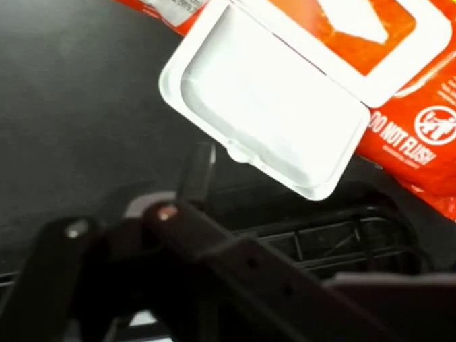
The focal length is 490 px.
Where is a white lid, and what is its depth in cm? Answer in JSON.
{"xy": [257, 82], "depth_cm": 25.5}
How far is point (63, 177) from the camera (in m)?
0.347
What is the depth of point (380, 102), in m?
0.274
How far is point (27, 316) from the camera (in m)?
0.085
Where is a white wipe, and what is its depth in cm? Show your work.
Location: (347, 6)
Endpoints: (331, 24), (370, 2)
Apparent size = sqrt((370 - 331)^2 + (24 - 2)^2) = 45 px
Real size: about 2.3 cm
Distance from the camera = focal length * real size / apparent size = 490 * 2.3 / 45 = 25.0 cm
